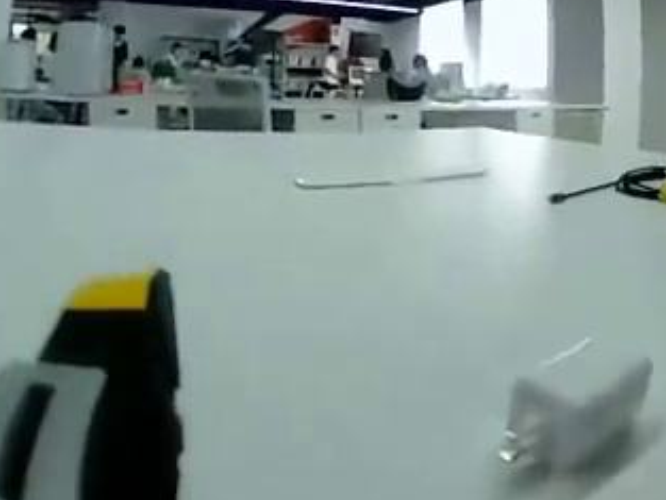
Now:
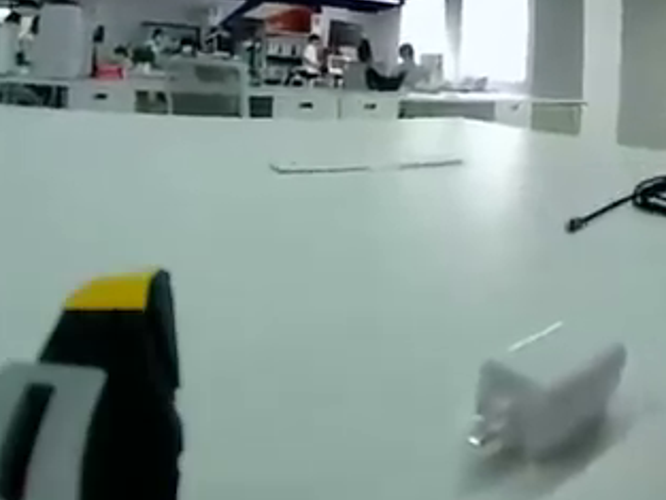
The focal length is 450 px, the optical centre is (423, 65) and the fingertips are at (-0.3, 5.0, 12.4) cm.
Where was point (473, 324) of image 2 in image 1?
[498, 340]
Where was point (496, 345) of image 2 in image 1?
[526, 363]
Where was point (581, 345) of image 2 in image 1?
[609, 360]
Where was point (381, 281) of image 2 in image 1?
[407, 298]
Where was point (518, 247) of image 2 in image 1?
[543, 260]
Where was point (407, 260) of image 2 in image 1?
[432, 276]
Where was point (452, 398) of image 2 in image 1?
[476, 414]
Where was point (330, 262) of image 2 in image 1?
[355, 279]
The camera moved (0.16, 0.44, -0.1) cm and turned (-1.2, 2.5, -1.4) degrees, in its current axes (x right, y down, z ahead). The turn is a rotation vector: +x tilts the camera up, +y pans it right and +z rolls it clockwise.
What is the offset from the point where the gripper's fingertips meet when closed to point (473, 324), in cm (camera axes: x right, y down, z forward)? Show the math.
In image 1: (498, 340)
Lens distortion: too large to triangulate
Depth by eye: about 21.6 cm
Right of the camera: about 2.7 cm
Down from the camera: about 14.2 cm
From the fingertips = (right, down, depth) - fingertips = (2.7, 14.2, 21.6) - (-0.3, 5.0, 12.4) = (3.0, 9.2, 9.2) cm
If I closed now, would that point be between the fingertips? no
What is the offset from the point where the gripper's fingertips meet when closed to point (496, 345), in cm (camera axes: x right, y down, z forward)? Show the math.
In image 1: (526, 363)
Lens distortion: too large to triangulate
Depth by eye: about 19.4 cm
Right of the camera: about 3.7 cm
Down from the camera: about 14.2 cm
From the fingertips = (right, down, depth) - fingertips = (3.7, 14.2, 19.4) - (-0.3, 5.0, 12.4) = (4.0, 9.2, 7.0) cm
If I closed now, would that point be between the fingertips? no
